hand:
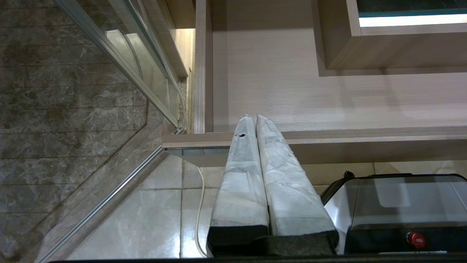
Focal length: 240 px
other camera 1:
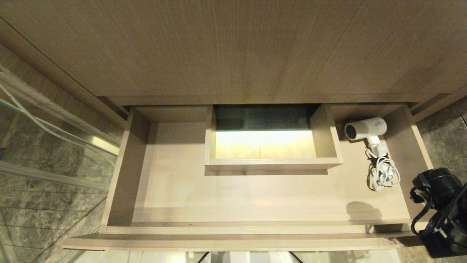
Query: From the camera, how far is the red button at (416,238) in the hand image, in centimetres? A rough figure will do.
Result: Approximately 46 cm
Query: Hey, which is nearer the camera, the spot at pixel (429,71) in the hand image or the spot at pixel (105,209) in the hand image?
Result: The spot at pixel (429,71) in the hand image
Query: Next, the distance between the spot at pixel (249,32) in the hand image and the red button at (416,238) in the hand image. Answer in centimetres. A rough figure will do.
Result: Approximately 55 cm
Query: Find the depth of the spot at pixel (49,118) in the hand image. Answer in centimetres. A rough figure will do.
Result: Approximately 79 cm
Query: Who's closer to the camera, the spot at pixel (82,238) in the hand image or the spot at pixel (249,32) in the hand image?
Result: The spot at pixel (249,32) in the hand image
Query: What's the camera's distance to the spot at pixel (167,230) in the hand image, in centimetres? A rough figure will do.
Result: Approximately 69 cm
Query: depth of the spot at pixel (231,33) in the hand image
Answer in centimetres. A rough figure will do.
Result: Approximately 55 cm
